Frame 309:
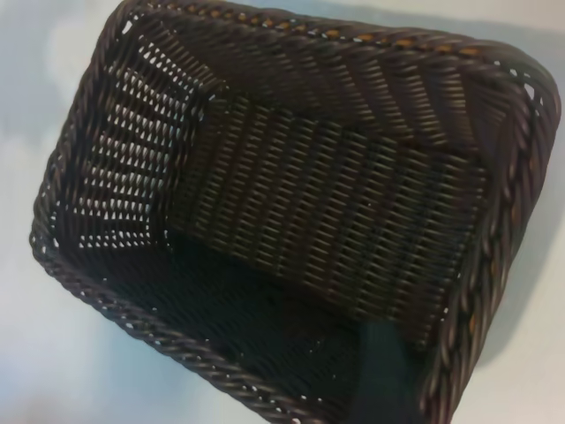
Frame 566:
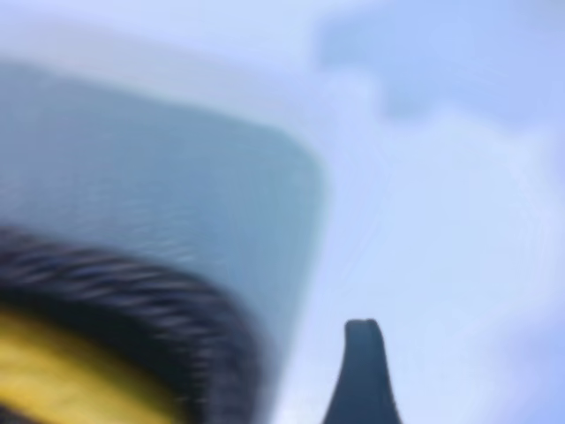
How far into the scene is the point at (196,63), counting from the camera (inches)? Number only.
9

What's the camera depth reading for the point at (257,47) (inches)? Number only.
9

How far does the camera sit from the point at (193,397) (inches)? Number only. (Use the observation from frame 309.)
13

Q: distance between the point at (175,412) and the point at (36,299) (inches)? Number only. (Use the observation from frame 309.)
8

